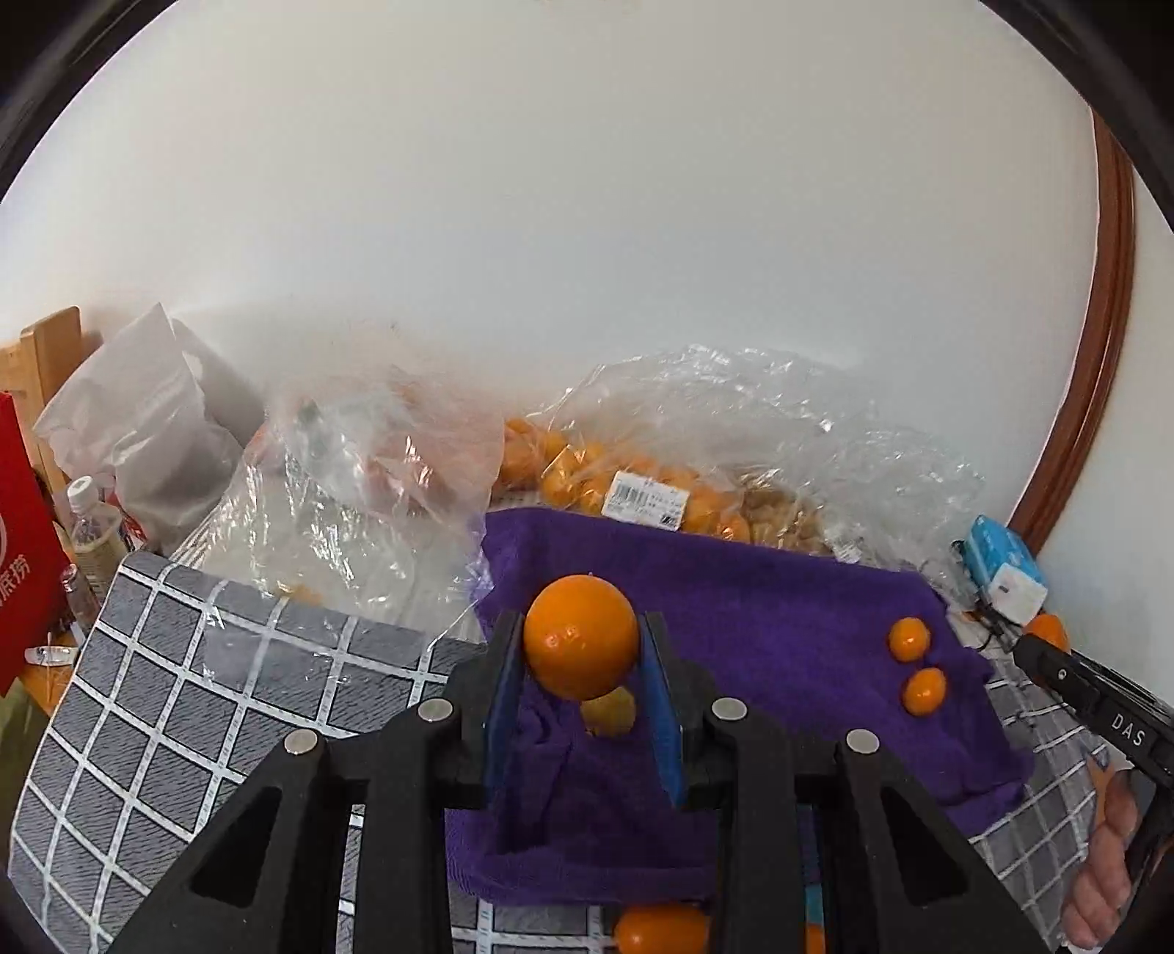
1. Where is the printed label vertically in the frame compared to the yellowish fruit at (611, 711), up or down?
Up.
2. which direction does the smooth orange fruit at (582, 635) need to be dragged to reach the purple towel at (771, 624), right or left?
Right.
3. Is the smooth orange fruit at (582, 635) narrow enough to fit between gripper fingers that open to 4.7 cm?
Yes.
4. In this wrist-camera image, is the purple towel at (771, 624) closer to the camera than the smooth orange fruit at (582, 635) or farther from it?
Farther.
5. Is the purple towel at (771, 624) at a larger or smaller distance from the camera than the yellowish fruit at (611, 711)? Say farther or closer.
Farther.
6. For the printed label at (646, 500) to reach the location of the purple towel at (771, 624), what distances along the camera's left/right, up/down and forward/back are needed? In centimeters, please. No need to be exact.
Right: 8 cm / down: 8 cm / back: 5 cm.
